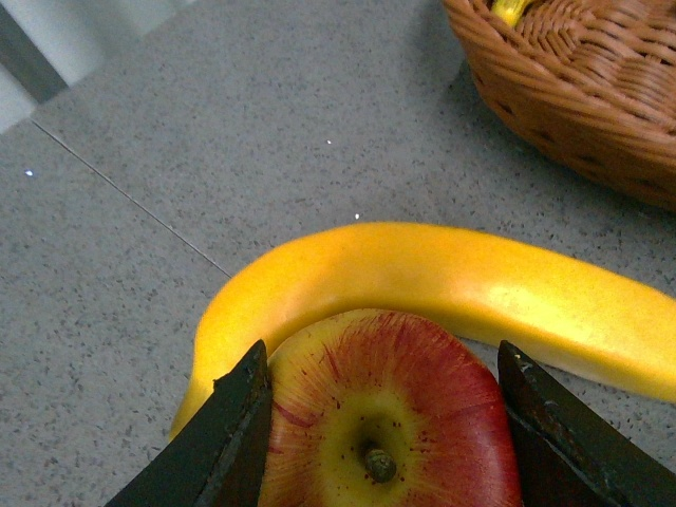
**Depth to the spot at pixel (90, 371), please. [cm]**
~18.3 centimeters.

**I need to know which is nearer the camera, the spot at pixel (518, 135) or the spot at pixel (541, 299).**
The spot at pixel (541, 299).

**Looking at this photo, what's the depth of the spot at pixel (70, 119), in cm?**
~27.6 centimeters.

